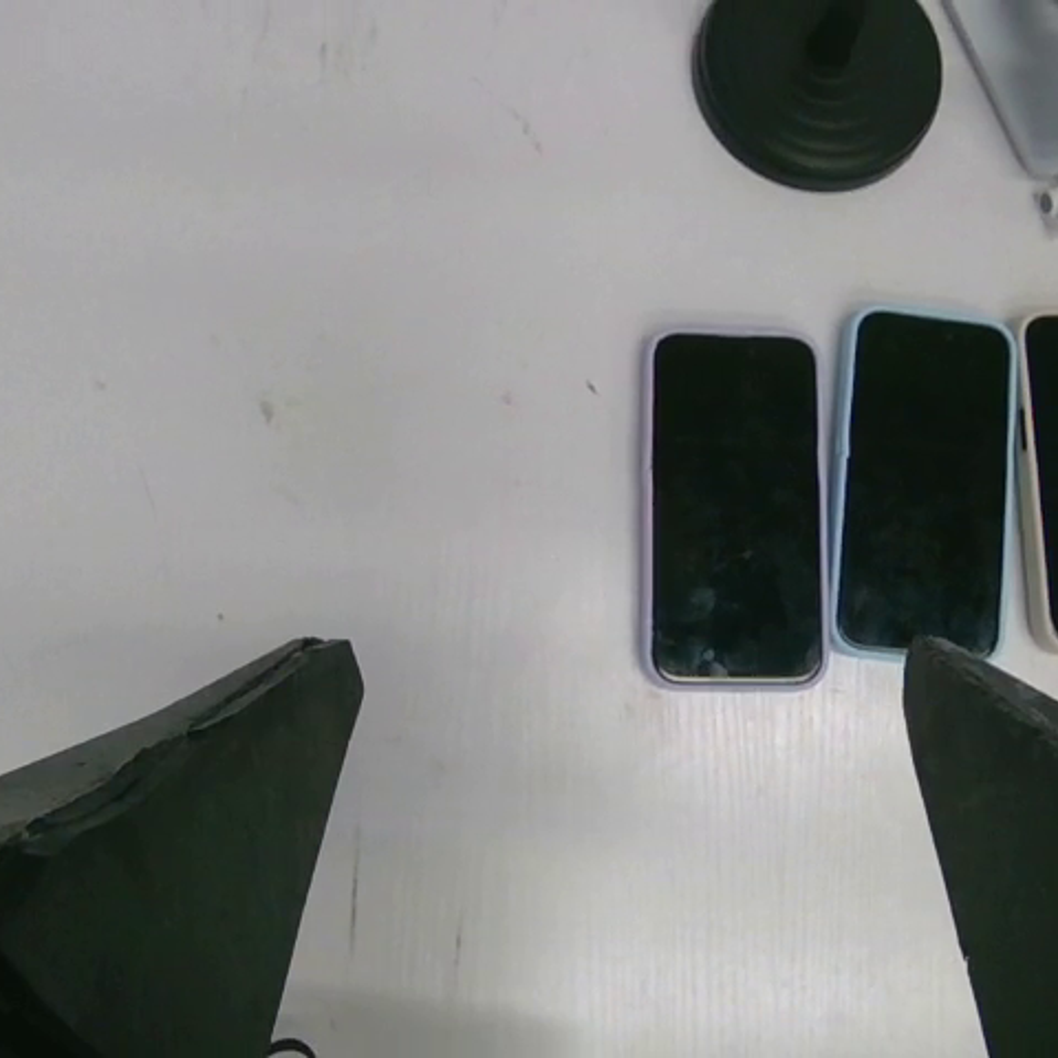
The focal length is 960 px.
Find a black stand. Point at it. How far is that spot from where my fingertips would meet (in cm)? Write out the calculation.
Where the fingertips would meet: at (625, 658), depth: about 14.9 cm
Black stand: at (812, 67), depth: about 41.9 cm
Forward = object depth - fingertip depth = 41.9 - 14.9 = 27.0 cm
Right of the fingertips: about 8.0 cm
Down from the fingertips: about -22.6 cm
Straight-line distance = sqrt(forward^2 + right^2 + down^2) = sqrt(27.0^2 + 8.0^2 + (-22.6)^2) = 36.1 cm
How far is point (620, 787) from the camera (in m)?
0.384
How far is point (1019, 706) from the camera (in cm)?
10.8
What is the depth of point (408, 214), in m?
0.411
